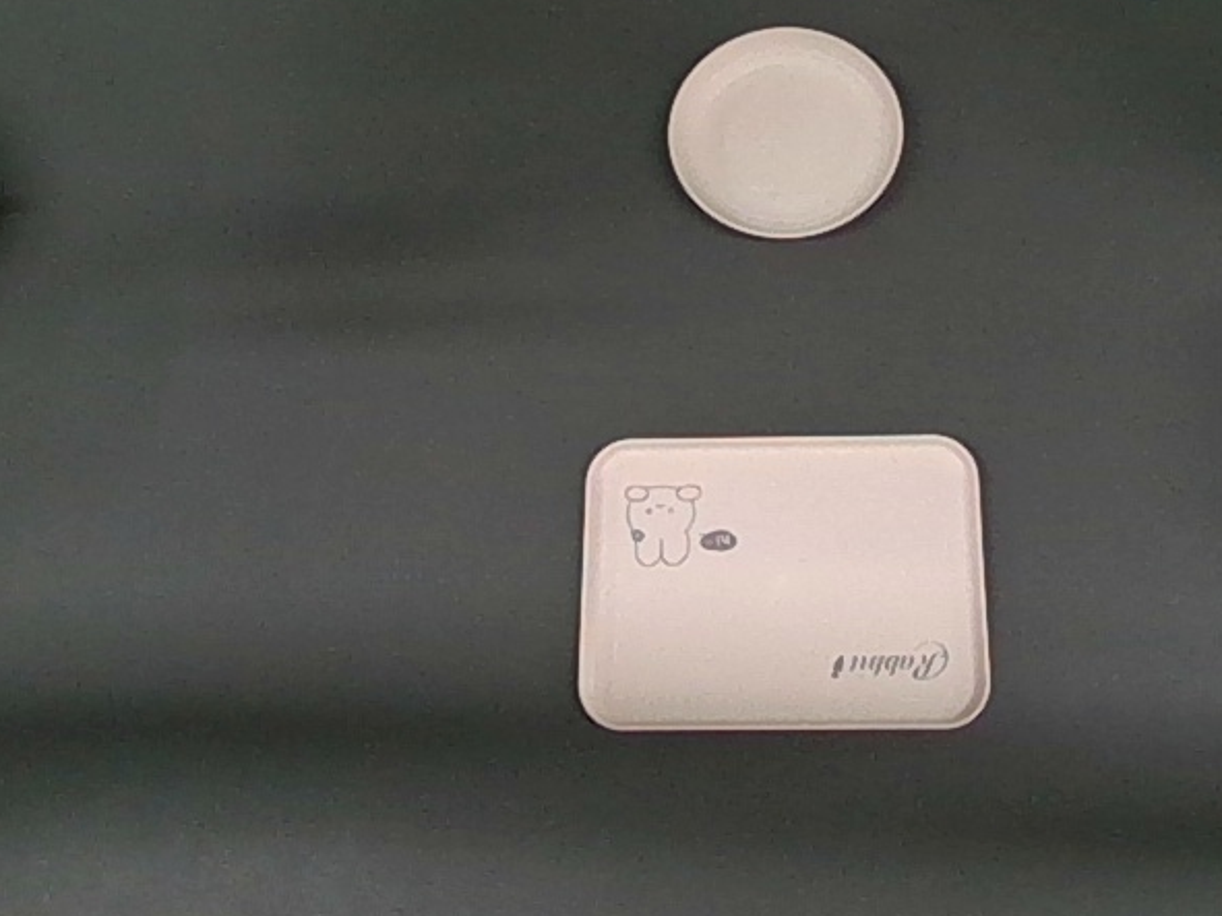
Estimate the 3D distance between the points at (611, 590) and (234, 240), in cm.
44.4
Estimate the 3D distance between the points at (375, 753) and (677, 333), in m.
0.391
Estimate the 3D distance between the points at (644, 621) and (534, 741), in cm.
11.7
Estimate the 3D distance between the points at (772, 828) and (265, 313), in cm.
57.6
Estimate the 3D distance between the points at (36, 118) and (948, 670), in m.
0.915
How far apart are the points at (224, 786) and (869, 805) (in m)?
0.473
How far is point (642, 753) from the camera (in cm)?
98.9
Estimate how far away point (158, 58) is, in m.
1.214
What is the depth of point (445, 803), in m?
0.985
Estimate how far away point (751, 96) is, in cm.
116.8
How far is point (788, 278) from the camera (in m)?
1.115
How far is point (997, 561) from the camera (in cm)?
102.1
